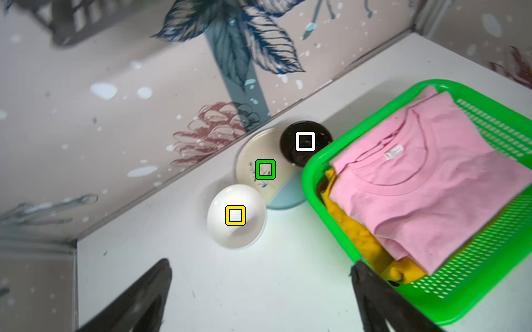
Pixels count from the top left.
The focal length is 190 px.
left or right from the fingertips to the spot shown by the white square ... right
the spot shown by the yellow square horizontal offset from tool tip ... 6.0 cm to the left
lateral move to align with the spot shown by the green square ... 0.5 cm to the right
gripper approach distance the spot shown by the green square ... 33.3 cm
